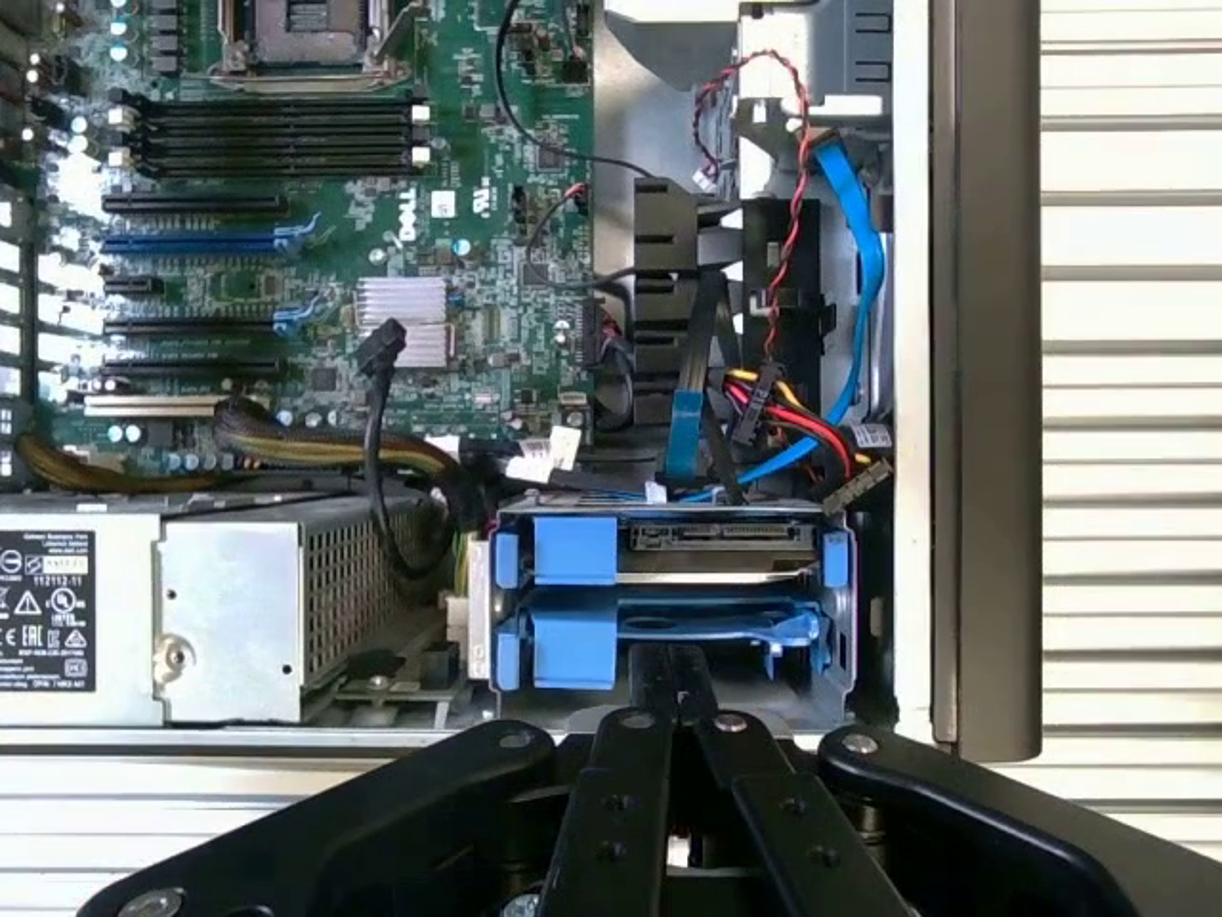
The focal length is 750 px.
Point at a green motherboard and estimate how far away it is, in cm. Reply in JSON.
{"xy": [277, 319], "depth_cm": 36.7}
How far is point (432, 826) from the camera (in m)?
0.091
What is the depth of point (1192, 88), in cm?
39.1
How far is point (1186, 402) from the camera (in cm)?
39.4
